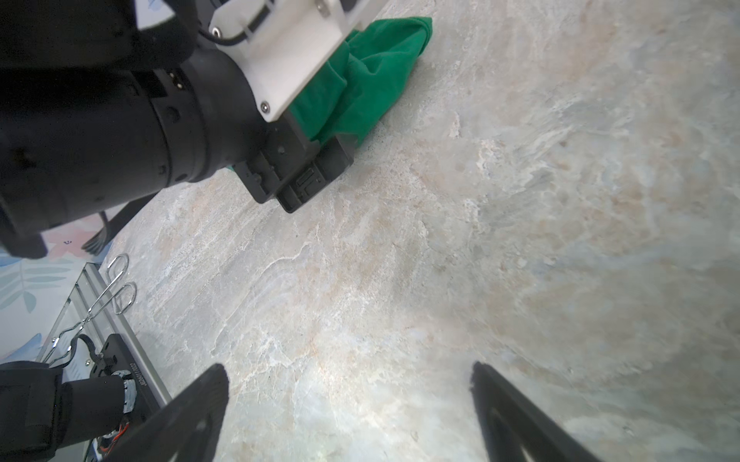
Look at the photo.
How far ahead along the tool axis is the cloth near x=372, y=80 from the TCP? Report lengths in mm. Roughly is fine. Return JSON.
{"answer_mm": 217}
Please check if the fingers are aligned to the cloth near x=372, y=80 within 50 millimetres. Return JSON.
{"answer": false}
